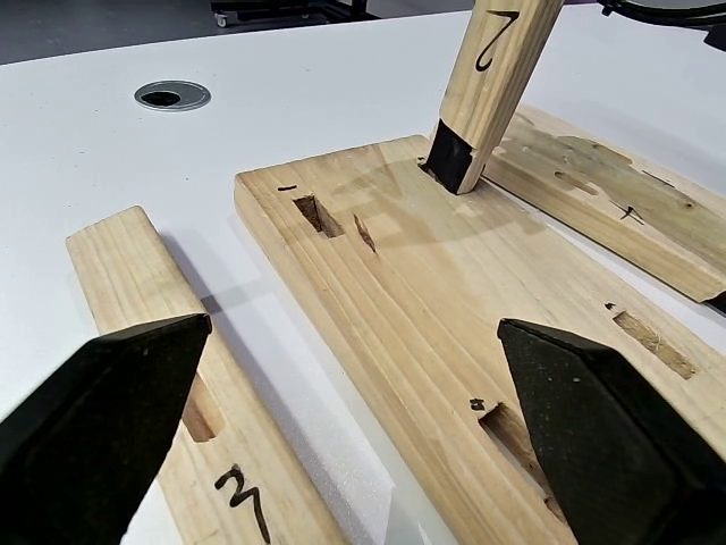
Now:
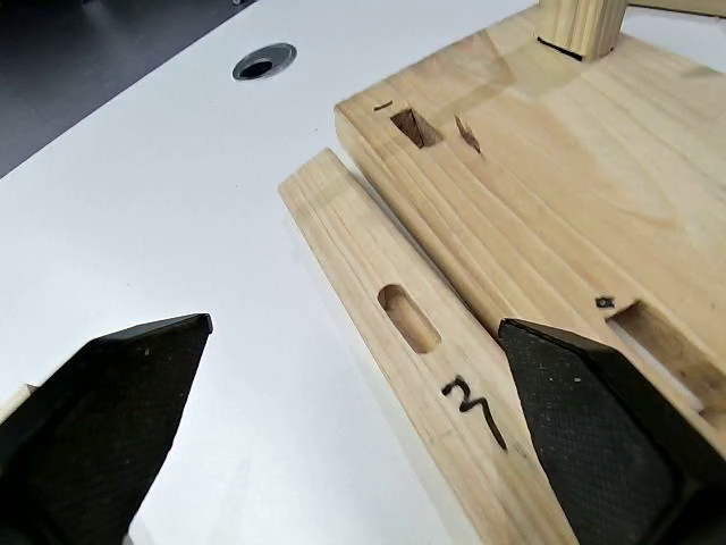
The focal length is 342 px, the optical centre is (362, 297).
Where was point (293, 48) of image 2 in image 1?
[207, 92]
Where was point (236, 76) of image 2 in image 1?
[137, 98]
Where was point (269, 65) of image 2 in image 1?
[176, 99]
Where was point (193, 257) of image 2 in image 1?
out of view
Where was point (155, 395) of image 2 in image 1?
on the gripper
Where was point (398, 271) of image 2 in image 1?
hidden
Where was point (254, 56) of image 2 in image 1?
[163, 85]
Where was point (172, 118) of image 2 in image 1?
[47, 112]
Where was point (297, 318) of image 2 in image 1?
hidden
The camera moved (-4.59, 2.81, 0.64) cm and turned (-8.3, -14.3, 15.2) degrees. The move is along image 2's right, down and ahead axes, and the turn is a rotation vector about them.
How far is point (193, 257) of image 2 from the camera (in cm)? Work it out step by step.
In image 1: out of view, so can't triangulate
Depth by eye ≈ 19.8 cm
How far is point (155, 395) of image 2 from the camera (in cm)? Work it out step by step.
In image 1: it moves with the camera, so can't triangulate
Depth by eye ≈ 7.2 cm
